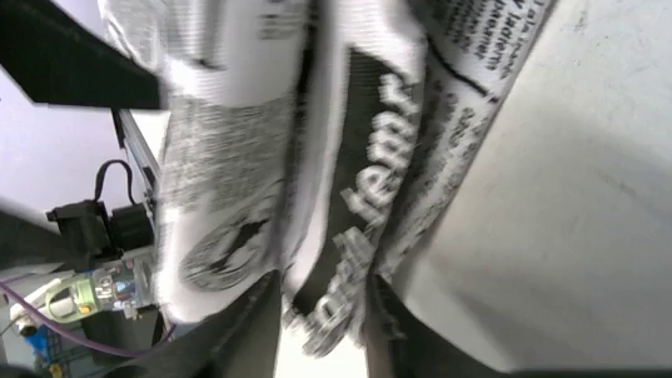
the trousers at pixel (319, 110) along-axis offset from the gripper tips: 3 cm
